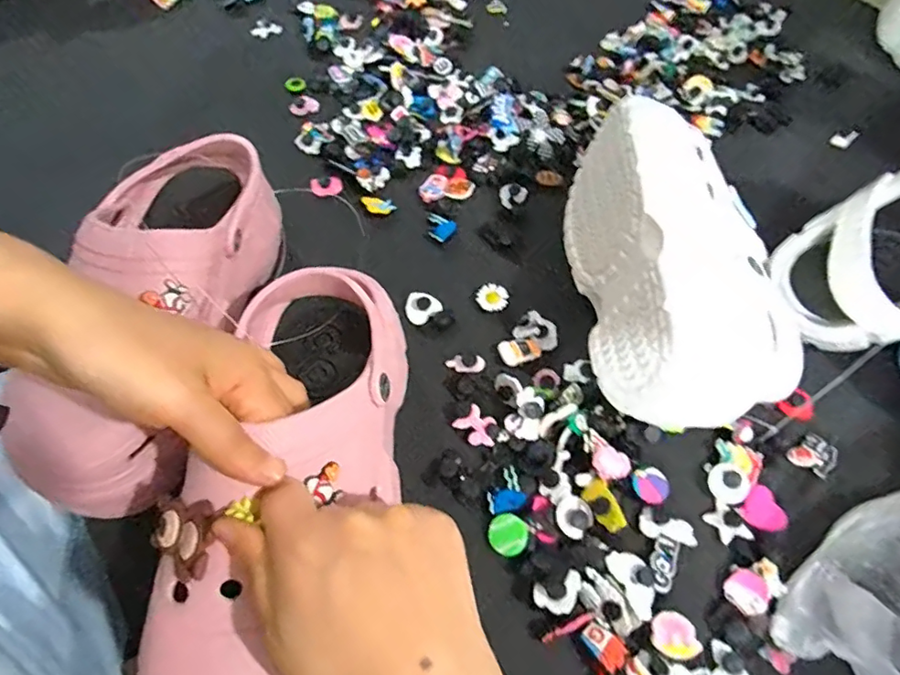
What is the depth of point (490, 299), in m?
0.419
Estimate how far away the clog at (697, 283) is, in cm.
37.6
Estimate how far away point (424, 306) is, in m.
0.414
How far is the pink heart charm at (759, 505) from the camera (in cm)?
34.3
